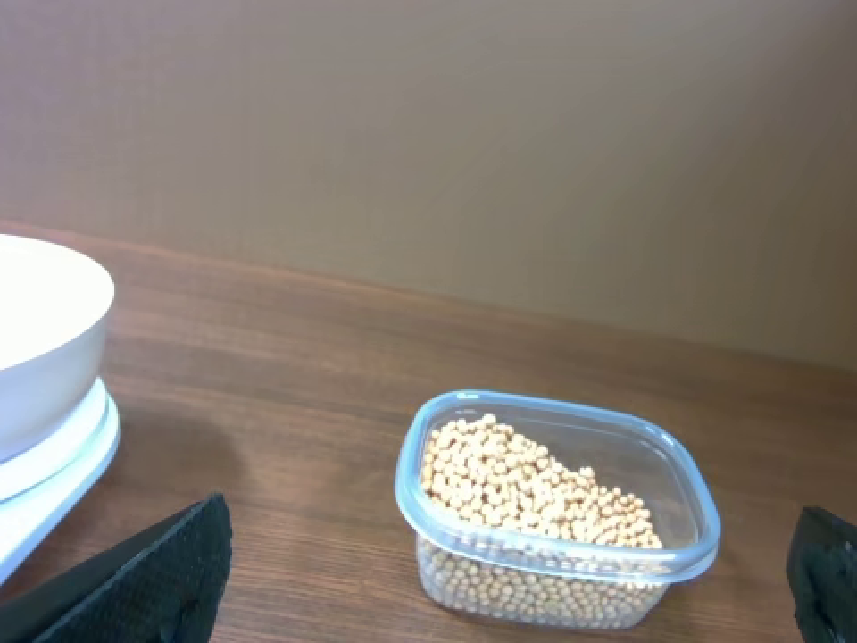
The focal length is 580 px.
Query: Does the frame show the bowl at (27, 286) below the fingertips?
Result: no
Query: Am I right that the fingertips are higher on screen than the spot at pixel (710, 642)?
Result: yes
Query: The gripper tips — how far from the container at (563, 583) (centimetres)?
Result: 19.0 centimetres
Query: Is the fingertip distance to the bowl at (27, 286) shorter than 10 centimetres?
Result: no
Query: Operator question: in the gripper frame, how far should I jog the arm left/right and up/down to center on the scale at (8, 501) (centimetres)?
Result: 23.4 centimetres left, then 11.5 centimetres down
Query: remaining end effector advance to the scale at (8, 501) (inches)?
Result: 5.2 inches
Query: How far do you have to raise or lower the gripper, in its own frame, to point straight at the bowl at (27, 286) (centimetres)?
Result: 4.9 centimetres down
